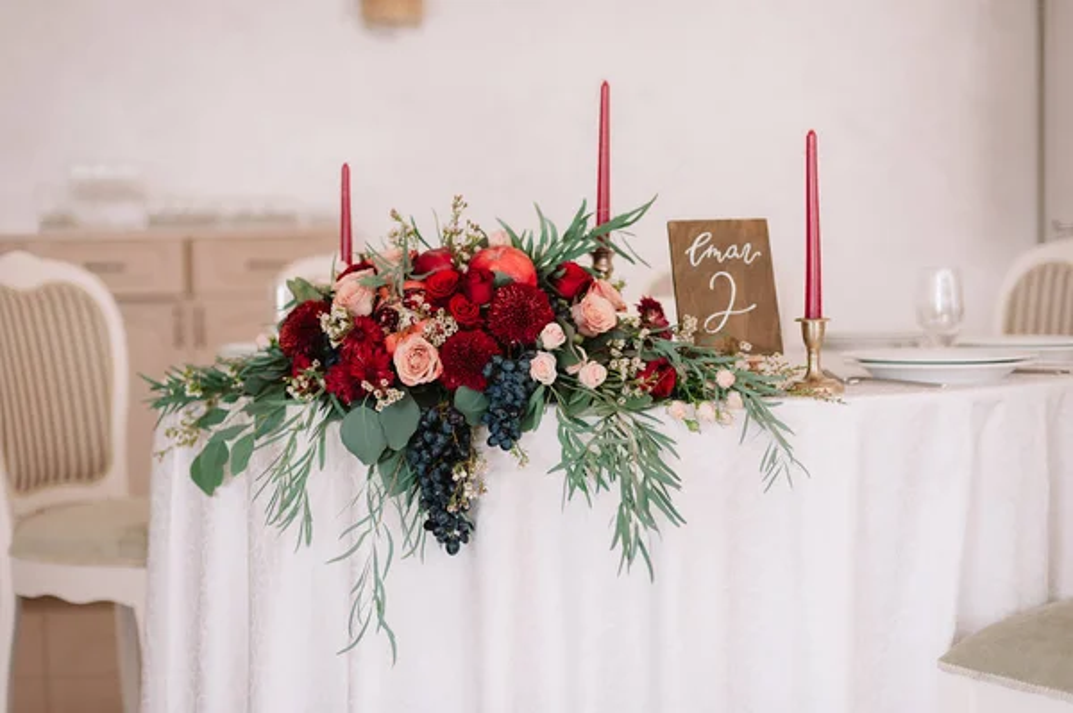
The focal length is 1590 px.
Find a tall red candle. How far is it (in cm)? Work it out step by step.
Pixel: (812, 234)
Edge pixels: (811, 131), (814, 318)
Size in the image = sqrt((814 - 811)^2 + (318 - 131)^2) = 187 px
Real size ≈ 26.8 cm
Distance from the camera = focal length * real size / size in the image = 1590 * 26.8 / 187 = 227.9 cm
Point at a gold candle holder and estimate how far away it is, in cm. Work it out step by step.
Pixel: (812, 361)
Edge pixels: (811, 320), (823, 392)
Size in the image = sqrt((823 - 811)^2 + (392 - 320)^2) = 73 px
Real size ≈ 10.4 cm
Distance from the camera = focal length * real size / size in the image = 1590 * 10.4 / 73 = 226.5 cm
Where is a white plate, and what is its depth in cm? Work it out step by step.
Pixel: (941, 365)
Edge pixels: (846, 356), (1029, 361)
Size in the image = sqrt((1029 - 846)^2 + (361 - 356)^2) = 183 px
Real size ≈ 26.2 cm
Distance from the camera = focal length * real size / size in the image = 1590 * 26.2 / 183 = 227.6 cm
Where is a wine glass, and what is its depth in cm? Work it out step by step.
Pixel: (939, 306)
Edge pixels: (939, 345), (941, 268)
Size in the image = sqrt((941 - 939)^2 + (345 - 268)^2) = 77 px
Real size ≈ 12.4 cm
Distance from the camera = focal length * real size / size in the image = 1590 * 12.4 / 77 = 256.1 cm
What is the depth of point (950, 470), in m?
2.201
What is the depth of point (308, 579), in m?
2.246
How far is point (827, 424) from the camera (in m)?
2.150
